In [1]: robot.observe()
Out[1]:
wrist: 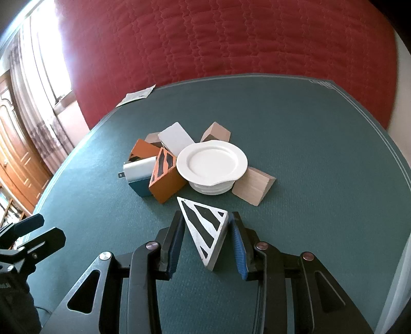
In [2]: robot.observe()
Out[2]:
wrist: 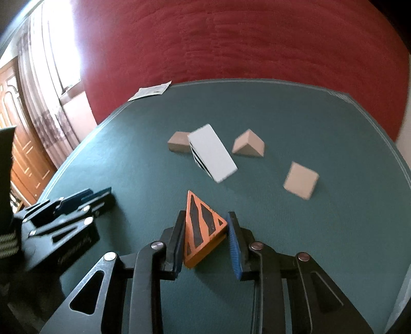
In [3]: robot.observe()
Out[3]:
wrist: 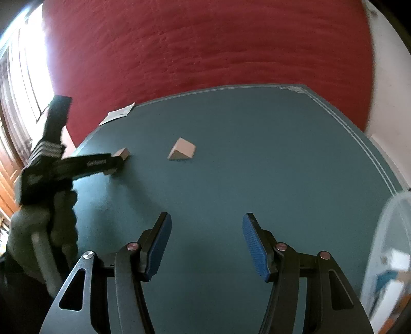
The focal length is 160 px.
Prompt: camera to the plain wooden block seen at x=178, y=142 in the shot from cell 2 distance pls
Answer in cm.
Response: 20.8

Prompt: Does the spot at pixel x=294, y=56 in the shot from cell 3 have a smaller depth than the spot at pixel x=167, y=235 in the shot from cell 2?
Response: no

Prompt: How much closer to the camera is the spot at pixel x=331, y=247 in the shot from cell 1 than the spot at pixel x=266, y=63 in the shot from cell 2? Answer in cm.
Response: 31.2

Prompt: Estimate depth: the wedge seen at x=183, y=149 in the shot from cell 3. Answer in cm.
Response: 23.5

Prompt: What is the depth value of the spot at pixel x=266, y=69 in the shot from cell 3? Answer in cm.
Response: 46.1

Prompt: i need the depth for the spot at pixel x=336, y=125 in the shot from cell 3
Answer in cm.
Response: 24.1

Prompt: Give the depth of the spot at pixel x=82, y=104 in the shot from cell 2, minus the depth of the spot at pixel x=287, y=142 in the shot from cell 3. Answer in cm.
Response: 99.5

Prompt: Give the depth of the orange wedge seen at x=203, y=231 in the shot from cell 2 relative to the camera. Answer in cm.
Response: 10.1

